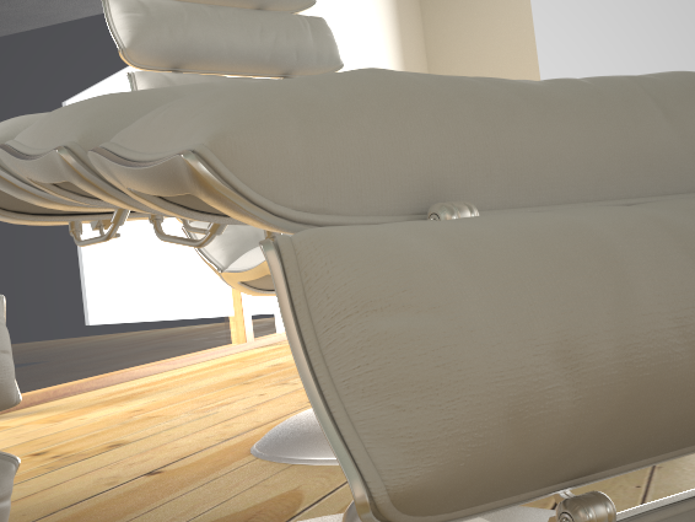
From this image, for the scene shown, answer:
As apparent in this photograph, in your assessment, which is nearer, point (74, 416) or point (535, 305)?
point (535, 305)

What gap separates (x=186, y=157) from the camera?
0.50 metres

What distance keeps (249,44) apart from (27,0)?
59.9 inches

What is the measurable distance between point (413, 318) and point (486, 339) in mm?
31

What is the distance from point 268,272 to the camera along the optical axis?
1.66 meters

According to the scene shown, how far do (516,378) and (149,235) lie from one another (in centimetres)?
352

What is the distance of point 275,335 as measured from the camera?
4.78 m

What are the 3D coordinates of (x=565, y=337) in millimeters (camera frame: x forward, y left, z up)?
(455, -90, -31)

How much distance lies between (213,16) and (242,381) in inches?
53.4

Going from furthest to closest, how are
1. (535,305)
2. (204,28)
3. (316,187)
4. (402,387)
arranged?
(204,28)
(316,187)
(535,305)
(402,387)

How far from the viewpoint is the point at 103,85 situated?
145 inches

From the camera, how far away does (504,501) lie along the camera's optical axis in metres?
0.49

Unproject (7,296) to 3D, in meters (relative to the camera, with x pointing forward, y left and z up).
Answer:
(3.06, 0.97, -0.10)

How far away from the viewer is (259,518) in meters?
1.30

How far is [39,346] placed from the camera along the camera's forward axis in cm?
318

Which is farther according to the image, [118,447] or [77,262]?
[77,262]

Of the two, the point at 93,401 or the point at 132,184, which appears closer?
the point at 132,184

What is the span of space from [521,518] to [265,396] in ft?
5.78

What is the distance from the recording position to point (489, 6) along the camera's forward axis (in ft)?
23.8

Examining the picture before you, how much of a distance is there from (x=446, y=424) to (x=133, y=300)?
3.38 m

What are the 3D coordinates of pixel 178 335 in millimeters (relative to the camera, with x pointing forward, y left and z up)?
(3990, 621, -275)

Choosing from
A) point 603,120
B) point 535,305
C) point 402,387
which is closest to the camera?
point 402,387

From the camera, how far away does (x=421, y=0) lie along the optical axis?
7.40 metres
